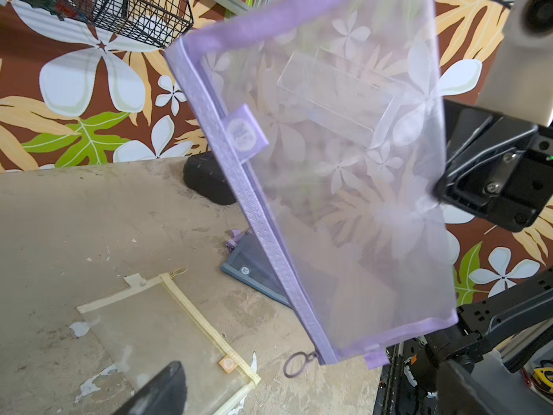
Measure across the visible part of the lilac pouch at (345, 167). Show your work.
Physical size ≈ 11.8 cm
Edge pixels: (247, 217), (443, 118)
Size in the image = √((443 - 247)² + (217 - 118)²) = 220 px
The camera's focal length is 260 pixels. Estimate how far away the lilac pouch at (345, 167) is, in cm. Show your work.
Depth = focal length × physical size / size in the image = 260 × 11.8 / 220 = 13.9 cm
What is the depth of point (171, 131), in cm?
71.0
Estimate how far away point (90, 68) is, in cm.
48.3
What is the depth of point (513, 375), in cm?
66.5
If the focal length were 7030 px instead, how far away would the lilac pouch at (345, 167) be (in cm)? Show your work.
Depth = focal length × physical size / size in the image = 7030 × 11.8 / 220 = 377.1 cm
